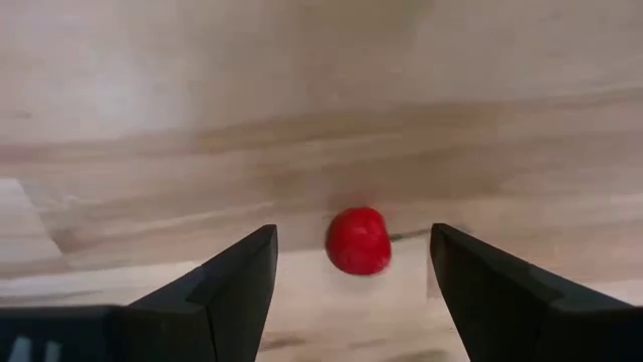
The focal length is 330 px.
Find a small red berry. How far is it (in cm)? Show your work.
Position in the image: (359, 242)
Edges: (361, 275), (383, 217)
Span in the image = √((383 − 361)² + (275 − 217)²) = 62 px
Real span ≈ 2.2 cm
Depth = focal length × real span ÷ span in the image = 330 × 2.2 ÷ 62 = 11.7 cm
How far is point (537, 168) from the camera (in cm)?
11.4
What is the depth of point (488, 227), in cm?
12.4
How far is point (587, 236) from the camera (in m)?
0.127
